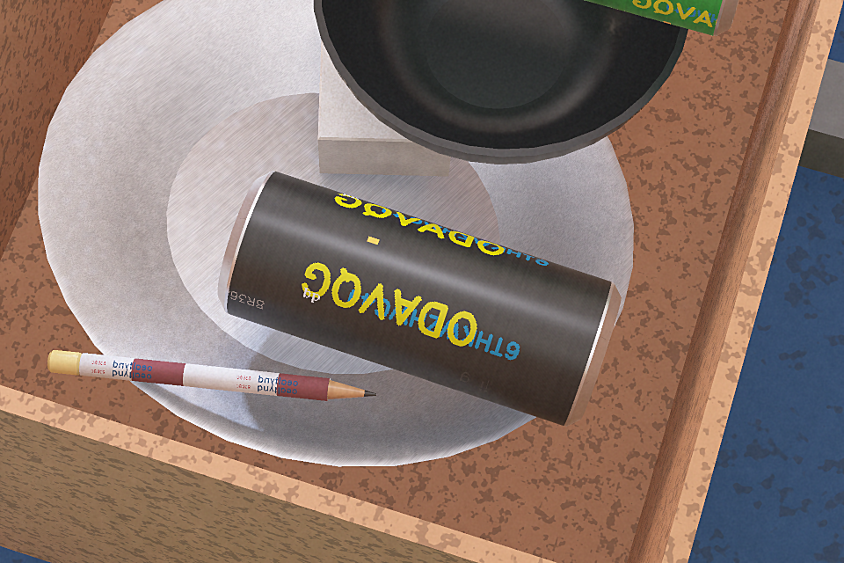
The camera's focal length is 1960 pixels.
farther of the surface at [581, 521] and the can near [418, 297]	surface at [581, 521]
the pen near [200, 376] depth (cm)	67.3
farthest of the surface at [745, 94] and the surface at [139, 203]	surface at [745, 94]
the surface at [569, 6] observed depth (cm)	74.6
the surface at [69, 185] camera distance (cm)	72.3
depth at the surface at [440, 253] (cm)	67.0
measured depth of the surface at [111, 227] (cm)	72.6
